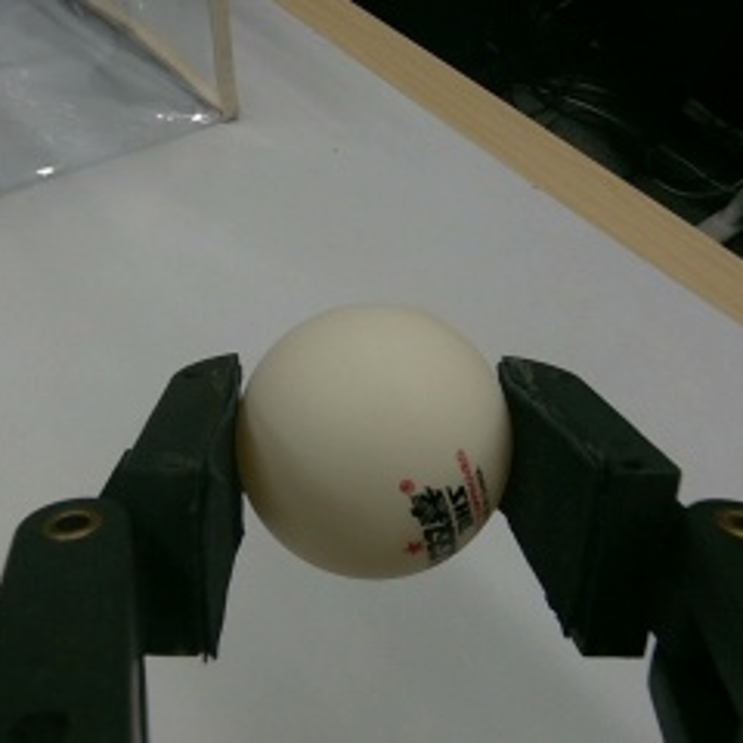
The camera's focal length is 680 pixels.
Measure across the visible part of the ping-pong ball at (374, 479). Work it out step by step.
Real size: about 3.5 cm
Edge pixels: (374, 308), (374, 577)
Size in pixels = 577 - 308 = 269 px
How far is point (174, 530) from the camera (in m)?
0.072
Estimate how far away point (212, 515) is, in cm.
7.4
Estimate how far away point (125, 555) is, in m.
0.063
